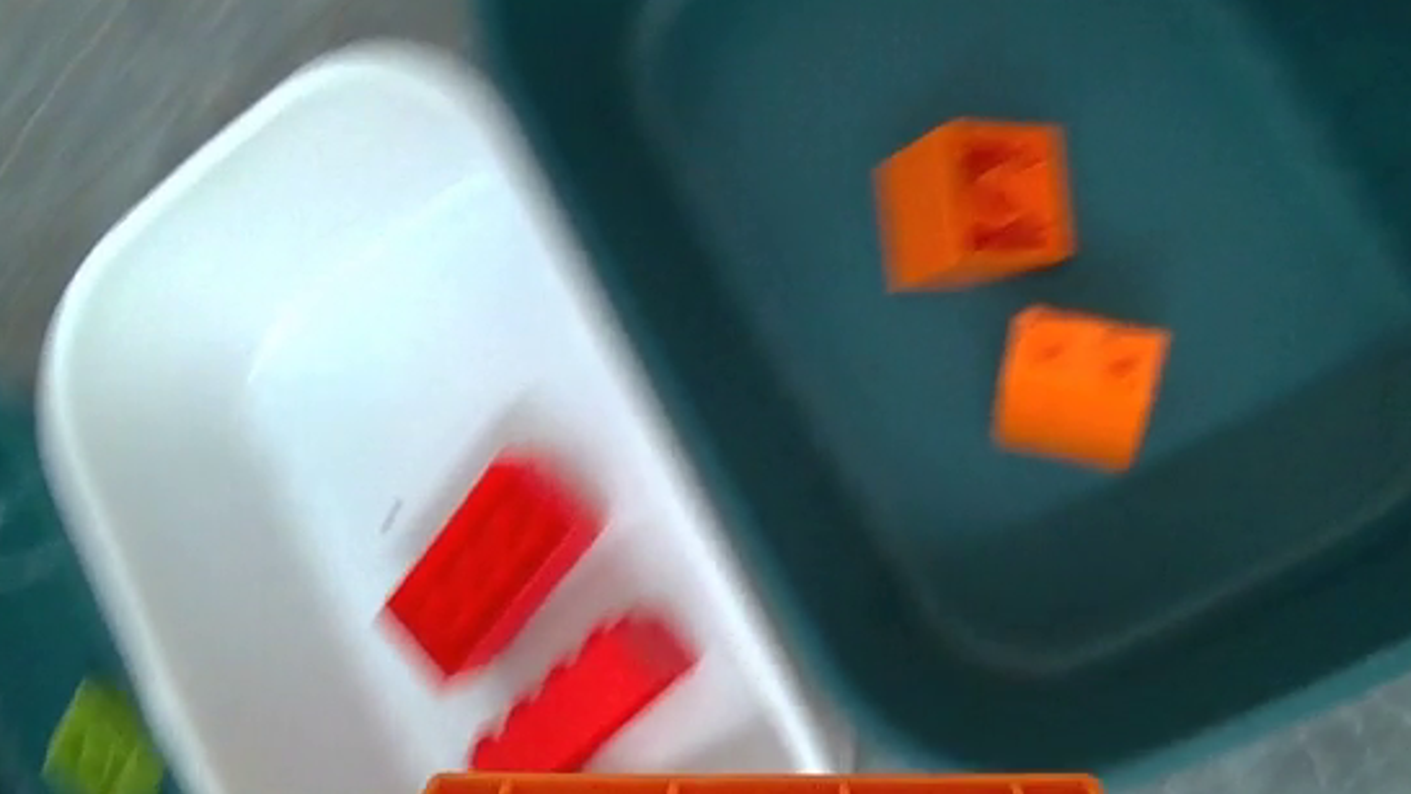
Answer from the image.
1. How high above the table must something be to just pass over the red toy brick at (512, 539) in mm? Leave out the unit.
26
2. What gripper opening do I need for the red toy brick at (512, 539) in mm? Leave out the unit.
34
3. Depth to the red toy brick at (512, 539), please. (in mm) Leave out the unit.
280
